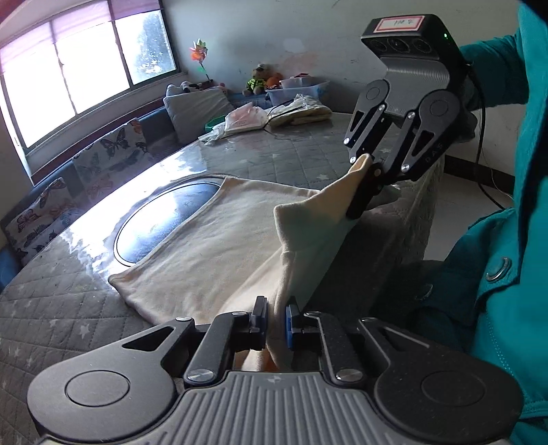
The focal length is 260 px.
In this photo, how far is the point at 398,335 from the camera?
0.263 ft

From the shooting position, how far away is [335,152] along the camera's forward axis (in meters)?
0.489

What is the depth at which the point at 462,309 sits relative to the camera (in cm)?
18.0

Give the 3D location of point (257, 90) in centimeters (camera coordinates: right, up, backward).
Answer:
(-16.4, 131.0, -194.1)

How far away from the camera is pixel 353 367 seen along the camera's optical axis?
6.3cm

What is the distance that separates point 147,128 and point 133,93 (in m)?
0.914

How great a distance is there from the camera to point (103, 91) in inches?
75.96

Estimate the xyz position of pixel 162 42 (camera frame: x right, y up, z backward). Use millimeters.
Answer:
(-1382, 2420, -2172)

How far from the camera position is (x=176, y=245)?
35.4 cm

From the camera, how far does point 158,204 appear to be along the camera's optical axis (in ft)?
1.552

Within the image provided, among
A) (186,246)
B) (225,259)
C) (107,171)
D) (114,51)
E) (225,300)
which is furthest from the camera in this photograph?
(114,51)

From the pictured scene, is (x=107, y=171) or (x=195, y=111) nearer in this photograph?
(x=107, y=171)

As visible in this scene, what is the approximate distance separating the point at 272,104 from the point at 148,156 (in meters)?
1.044

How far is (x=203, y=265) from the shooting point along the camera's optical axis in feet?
1.018

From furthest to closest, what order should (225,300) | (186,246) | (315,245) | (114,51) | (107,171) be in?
(114,51) → (107,171) → (186,246) → (225,300) → (315,245)

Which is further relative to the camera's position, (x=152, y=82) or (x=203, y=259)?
(x=152, y=82)

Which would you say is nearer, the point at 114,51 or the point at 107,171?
the point at 107,171

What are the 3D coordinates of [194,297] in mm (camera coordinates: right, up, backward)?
(-92, -65, -272)

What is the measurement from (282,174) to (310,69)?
1.759m

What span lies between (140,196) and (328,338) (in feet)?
1.891

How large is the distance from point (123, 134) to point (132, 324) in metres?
1.870

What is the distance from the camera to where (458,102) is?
12.3 centimetres

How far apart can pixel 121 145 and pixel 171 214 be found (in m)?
1.628
